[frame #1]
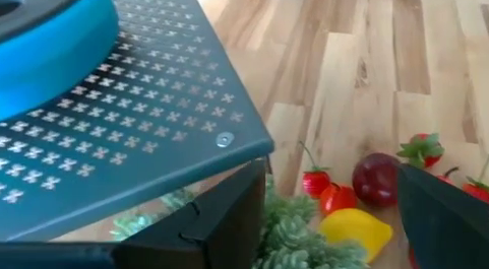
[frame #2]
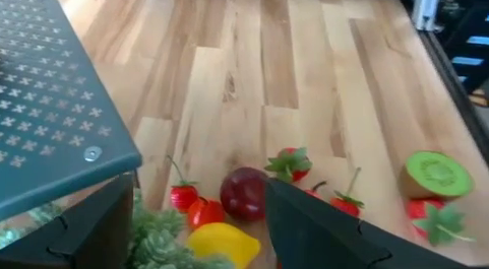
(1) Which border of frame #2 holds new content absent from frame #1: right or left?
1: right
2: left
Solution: 1
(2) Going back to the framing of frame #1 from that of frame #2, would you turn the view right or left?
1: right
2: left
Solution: 2
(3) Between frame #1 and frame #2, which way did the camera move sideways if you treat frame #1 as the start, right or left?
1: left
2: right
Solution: 2
